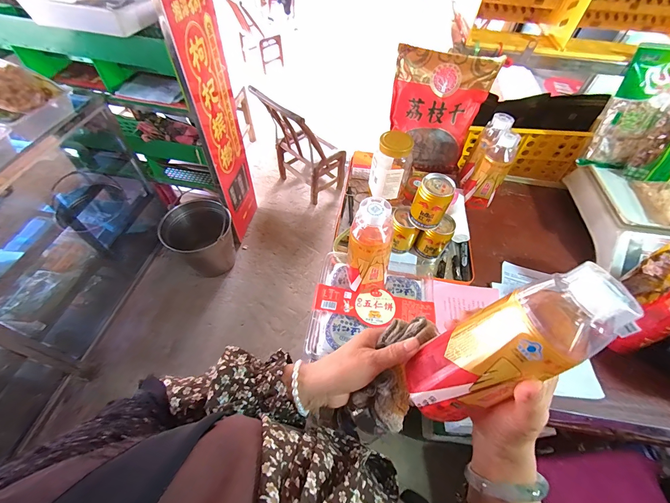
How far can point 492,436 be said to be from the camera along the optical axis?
0.266 metres

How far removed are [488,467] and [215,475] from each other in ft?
0.783

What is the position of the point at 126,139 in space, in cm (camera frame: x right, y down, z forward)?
(-87.8, -47.3, 127.3)

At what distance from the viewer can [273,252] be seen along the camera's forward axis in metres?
1.539

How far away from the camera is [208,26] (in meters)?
1.008

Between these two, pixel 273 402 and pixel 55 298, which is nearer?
pixel 273 402

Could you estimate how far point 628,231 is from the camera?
56.2 cm

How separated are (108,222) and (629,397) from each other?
5.873 ft

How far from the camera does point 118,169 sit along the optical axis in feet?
4.256

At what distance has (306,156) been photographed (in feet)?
5.453

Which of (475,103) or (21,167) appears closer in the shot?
(475,103)

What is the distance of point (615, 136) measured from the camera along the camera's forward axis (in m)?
0.614

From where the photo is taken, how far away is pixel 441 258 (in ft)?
2.052

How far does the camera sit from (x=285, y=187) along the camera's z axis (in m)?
1.860

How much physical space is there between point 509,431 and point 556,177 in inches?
31.60

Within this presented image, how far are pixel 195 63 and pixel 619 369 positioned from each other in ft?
4.337

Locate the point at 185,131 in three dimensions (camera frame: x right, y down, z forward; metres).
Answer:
(-0.579, -0.463, 1.169)

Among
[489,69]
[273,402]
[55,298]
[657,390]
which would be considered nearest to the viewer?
[273,402]

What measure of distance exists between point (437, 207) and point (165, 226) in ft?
4.173

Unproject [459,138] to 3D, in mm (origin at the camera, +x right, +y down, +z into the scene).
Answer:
(282, -256, 676)

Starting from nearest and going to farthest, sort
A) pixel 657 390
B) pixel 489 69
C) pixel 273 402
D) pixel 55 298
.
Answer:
pixel 273 402
pixel 657 390
pixel 489 69
pixel 55 298

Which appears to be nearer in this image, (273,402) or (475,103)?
(273,402)

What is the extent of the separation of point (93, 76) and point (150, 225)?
617mm
